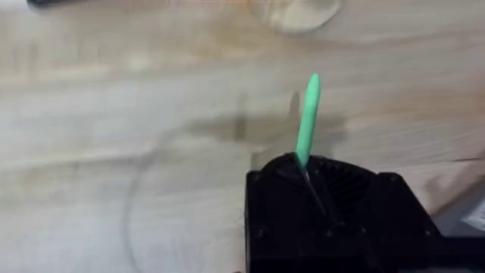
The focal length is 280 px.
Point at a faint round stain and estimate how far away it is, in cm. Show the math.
Position in the image: (299, 11)
Edge pixels: (257, 17), (333, 17)
Apparent size = 333 - 257 = 76 px
Actual size ≈ 8.2 cm
Distance from the camera = focal length · actual size / apparent size = 280 · 8.2 / 76 = 30.2 cm
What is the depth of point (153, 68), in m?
0.313
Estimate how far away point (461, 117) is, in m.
0.297
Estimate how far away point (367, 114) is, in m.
0.301
